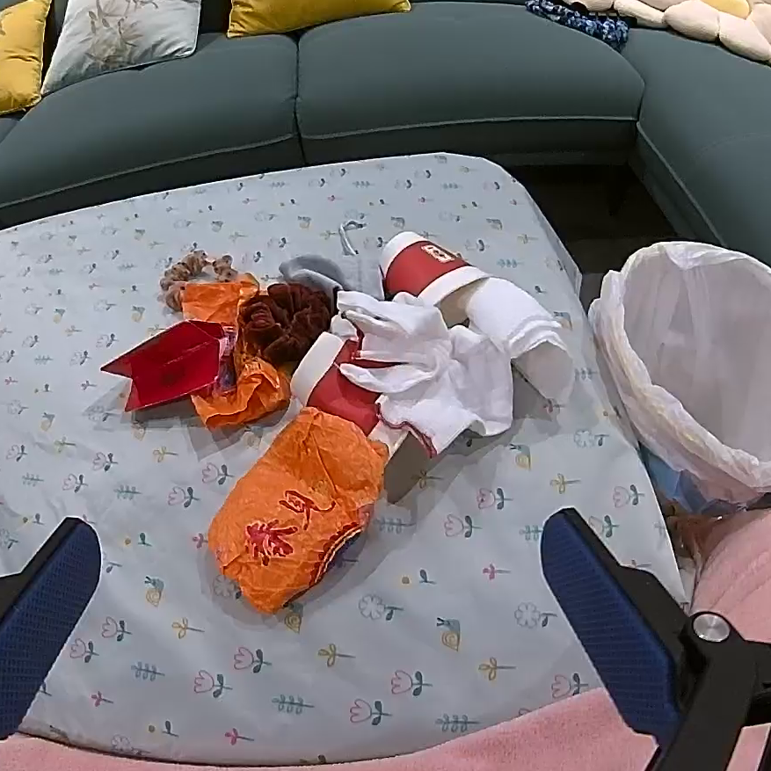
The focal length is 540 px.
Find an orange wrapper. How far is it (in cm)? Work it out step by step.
Position in the image: (297, 531)
Edges: (235, 583), (364, 431)
Size in pixels = √((364 − 235)² + (583 − 431)²) = 199 px
Real size ≈ 12.6 cm
Distance = focal length × real size / size in pixels = 540 × 12.6 / 199 = 34.2 cm
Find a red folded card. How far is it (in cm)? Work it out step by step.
Position in the image: (174, 368)
Edges: (155, 335), (190, 396)
Size in pixels = √((190 − 155)² + (396 − 335)²) = 70 px
Real size ≈ 5.5 cm
Distance = focal length × real size / size in pixels = 540 × 5.5 / 70 = 42.4 cm
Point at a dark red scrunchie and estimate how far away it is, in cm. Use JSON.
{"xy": [284, 316], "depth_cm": 44.7}
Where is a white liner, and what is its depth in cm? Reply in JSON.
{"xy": [728, 360], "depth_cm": 46.7}
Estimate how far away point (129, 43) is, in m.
1.047
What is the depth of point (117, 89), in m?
1.025
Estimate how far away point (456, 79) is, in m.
0.884
